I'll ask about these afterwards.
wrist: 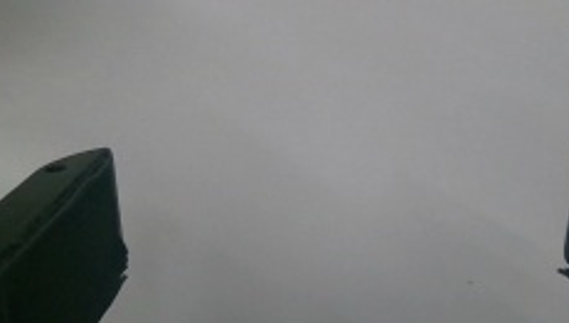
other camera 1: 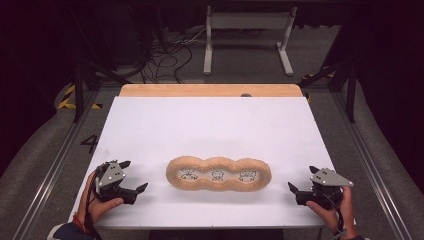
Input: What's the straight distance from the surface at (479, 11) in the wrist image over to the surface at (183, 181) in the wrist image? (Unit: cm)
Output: Approx. 13.5 centimetres.
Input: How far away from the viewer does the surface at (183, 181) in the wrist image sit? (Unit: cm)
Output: Approx. 14.3 centimetres.
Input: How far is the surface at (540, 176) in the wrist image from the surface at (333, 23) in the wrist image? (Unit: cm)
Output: Approx. 8.5 centimetres.
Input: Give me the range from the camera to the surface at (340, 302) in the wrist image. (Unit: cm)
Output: Approx. 13.2 centimetres.
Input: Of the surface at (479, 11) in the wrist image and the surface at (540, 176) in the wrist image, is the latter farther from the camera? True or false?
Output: False.
